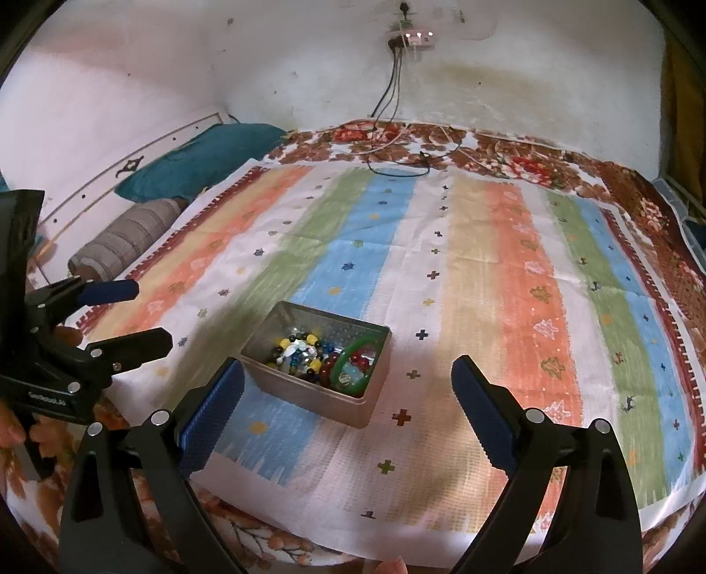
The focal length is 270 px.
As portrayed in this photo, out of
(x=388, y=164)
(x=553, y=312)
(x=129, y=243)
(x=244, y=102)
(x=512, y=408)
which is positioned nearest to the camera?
(x=512, y=408)

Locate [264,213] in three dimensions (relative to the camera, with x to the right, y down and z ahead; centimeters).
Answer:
(-21.9, -18.6, 63.2)

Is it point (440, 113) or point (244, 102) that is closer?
point (440, 113)

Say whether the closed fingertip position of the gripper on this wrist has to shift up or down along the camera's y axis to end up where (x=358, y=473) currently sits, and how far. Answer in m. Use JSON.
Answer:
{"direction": "down", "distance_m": 0.140}

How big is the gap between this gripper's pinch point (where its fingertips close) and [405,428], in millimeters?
170

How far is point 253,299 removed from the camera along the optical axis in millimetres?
414

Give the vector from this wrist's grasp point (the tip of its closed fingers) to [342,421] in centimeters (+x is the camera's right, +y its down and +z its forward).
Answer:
(-1.2, 10.3, 13.0)

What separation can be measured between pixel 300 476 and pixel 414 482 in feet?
0.356

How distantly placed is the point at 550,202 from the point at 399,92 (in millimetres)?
685

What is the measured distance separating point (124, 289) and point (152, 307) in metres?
0.311

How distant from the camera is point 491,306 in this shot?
358mm

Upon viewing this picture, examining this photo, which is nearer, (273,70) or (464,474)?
(464,474)

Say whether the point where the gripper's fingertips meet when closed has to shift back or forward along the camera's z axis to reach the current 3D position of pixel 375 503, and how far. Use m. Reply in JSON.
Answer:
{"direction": "forward", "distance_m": 0.059}

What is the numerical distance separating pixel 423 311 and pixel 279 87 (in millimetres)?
1190

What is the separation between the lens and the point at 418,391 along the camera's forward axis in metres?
0.281

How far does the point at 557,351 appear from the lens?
0.946ft

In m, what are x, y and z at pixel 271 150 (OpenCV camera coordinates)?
(-0.332, -0.564, 0.974)

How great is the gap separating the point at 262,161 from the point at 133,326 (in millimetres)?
793

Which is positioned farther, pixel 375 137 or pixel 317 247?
pixel 375 137

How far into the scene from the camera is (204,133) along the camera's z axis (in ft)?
3.134

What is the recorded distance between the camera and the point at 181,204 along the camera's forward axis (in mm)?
686

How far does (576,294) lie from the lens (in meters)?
0.351

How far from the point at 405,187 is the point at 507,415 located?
0.662m

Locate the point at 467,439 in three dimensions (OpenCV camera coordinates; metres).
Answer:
(0.117, 0.155, 0.229)

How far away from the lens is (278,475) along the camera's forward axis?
0.213 m

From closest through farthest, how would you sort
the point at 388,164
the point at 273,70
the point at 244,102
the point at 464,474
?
1. the point at 464,474
2. the point at 388,164
3. the point at 273,70
4. the point at 244,102

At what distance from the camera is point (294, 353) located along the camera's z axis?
0.333 metres
